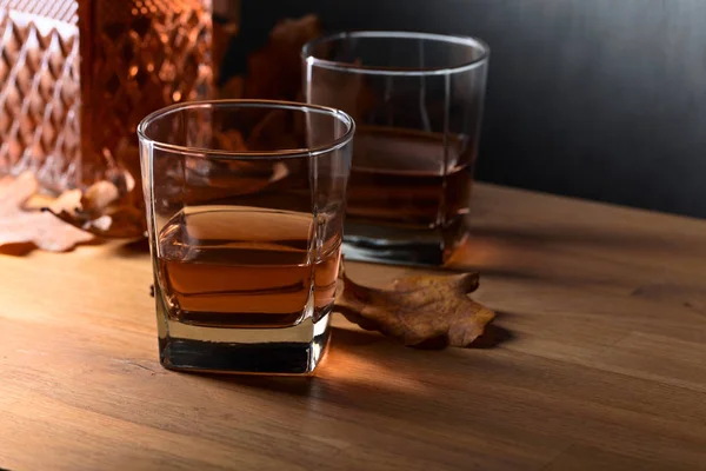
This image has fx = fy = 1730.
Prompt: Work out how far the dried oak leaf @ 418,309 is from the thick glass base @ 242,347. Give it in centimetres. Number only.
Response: 8.6

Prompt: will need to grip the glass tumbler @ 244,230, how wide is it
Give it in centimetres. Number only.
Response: 7.1

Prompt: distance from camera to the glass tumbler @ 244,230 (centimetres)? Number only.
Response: 63.9

